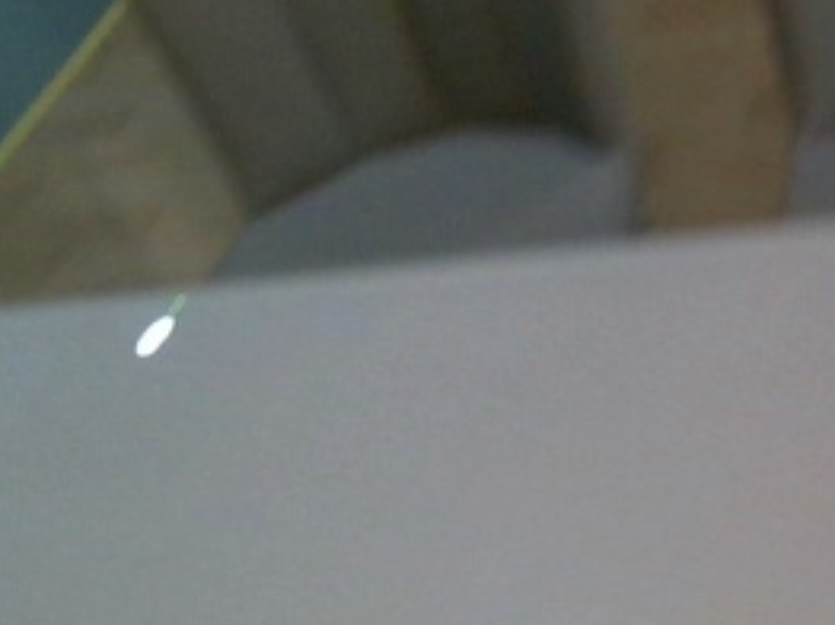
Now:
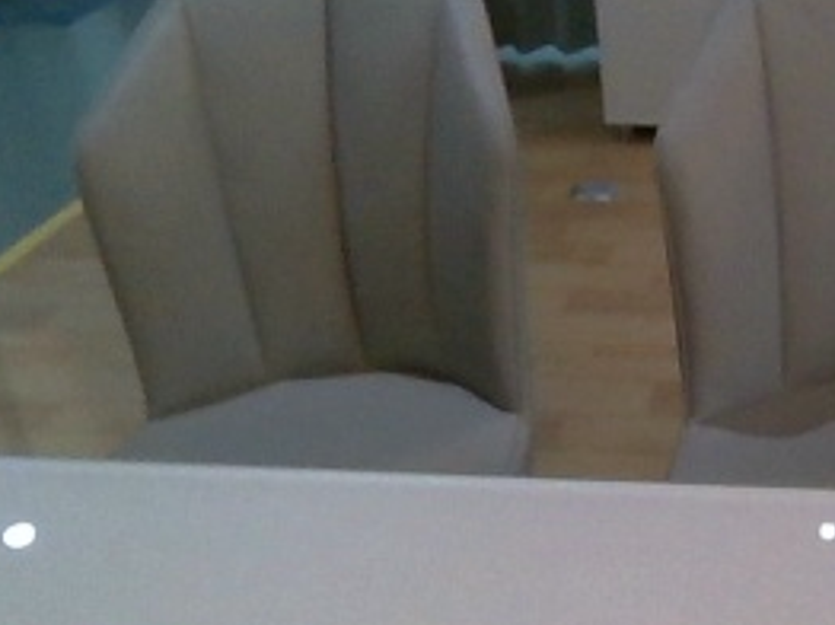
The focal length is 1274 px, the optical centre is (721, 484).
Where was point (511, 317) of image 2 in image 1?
[593, 53]
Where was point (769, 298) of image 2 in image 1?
out of view
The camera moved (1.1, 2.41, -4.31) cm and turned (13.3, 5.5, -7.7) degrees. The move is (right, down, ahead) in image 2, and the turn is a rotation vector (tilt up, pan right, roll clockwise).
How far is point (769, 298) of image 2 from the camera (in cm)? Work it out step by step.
Same point in image 1: out of view, so can't triangulate
Estimated depth ≈ 122.2 cm
